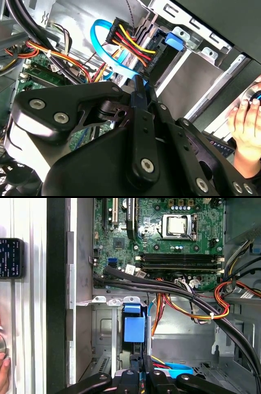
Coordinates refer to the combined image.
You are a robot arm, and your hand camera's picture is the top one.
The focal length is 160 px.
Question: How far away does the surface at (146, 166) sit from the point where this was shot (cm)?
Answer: 6.4 centimeters

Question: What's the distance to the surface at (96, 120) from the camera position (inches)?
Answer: 4.4 inches

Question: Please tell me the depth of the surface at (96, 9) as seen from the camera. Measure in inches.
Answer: 10.5 inches

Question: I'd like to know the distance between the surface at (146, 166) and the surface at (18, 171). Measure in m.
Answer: 0.348 meters

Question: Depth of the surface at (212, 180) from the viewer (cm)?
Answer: 8.9 centimeters

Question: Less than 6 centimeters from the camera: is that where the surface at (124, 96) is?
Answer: no

